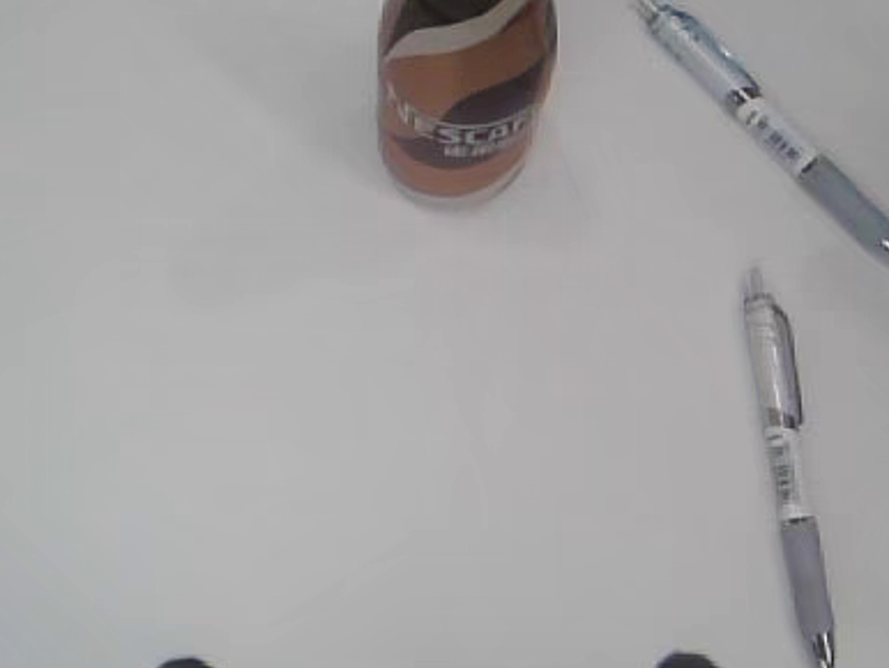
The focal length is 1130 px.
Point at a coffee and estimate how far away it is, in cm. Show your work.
Position in the image: (468, 63)
Opposite edges: (378, 63), (553, 63)
Size in the image = 553 - 378 = 175 px
Physical size ~ 5.4 cm
Depth = focal length * physical size / size in the image = 1130 * 5.4 / 175 = 34.9 cm
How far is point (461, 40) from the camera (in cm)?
32.8
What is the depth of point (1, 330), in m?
0.408
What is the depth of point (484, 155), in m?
0.381
